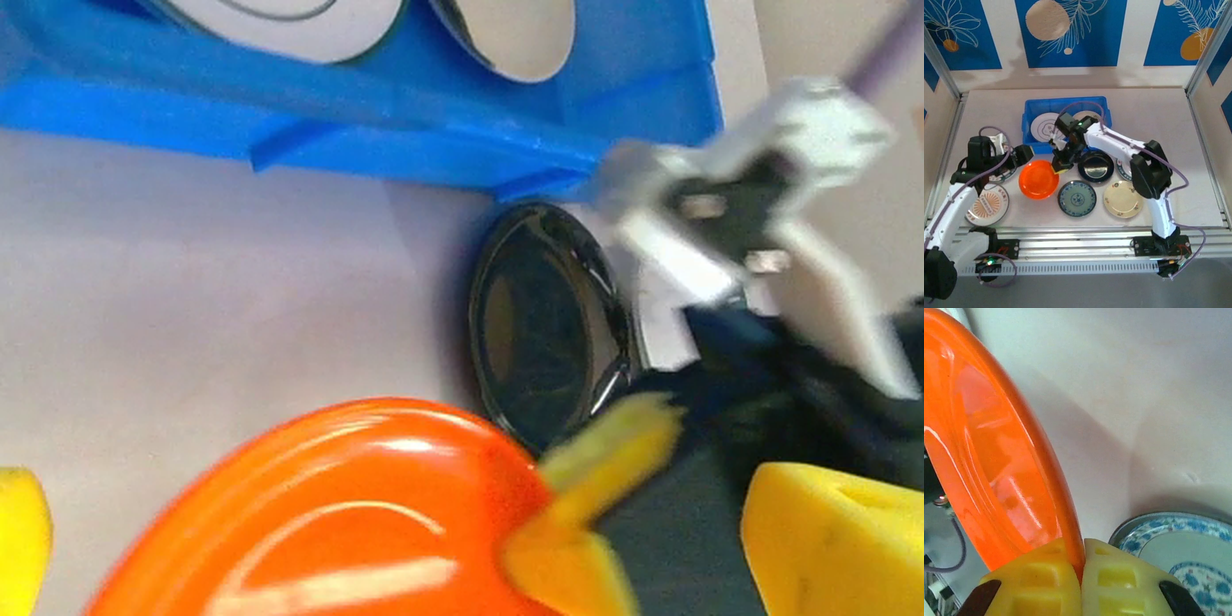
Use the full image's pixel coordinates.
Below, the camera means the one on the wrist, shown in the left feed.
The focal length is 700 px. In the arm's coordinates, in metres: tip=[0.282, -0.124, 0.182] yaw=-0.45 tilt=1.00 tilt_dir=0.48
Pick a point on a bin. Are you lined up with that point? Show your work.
Bin: pixel (349, 126)
Where the gripper would land if it went straight down: (199, 489)
Offset right in the picture ≈ 0.060 m
Offset up in the picture ≈ 0.106 m
Picture right, in the arm's axes = (cos(yaw), sin(yaw)) = (cos(-0.45), sin(-0.45)) = (0.900, -0.435)
Picture up, in the arm's axes = (-sin(yaw), cos(yaw)) = (0.435, 0.900)
Move = offset right · picture right + offset up · picture up = 0.060 · (0.900, -0.435) + 0.106 · (0.435, 0.900) = (0.100, 0.069) m
New position = tip + move = (0.282, -0.124) + (0.100, 0.069) = (0.382, -0.055) m
Distance to move = √(0.100² + 0.069²) = 0.121 m
Lined up (within 0.02 m)? 0.121 ≥ 0.02, so no
